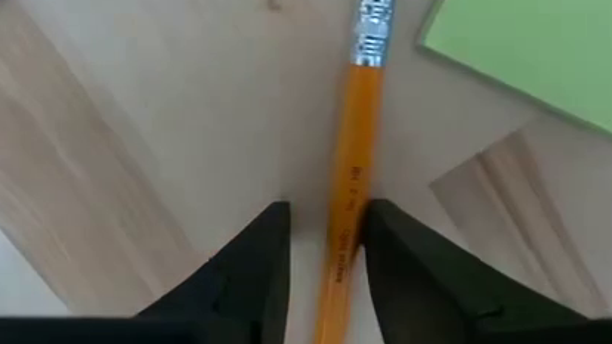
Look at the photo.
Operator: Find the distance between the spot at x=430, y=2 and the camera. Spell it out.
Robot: nine centimetres
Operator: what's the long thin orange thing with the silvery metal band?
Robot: It's a pencil.
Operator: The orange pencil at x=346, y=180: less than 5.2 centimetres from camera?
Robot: no
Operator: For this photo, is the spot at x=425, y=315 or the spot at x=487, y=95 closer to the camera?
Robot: the spot at x=425, y=315
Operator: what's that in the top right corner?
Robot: a flat, light green sheet or pad
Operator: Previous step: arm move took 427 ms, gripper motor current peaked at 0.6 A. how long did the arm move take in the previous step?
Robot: The arm move took 427 ms.
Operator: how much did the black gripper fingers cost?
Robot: can't tell from the photo
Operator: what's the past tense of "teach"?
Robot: taught
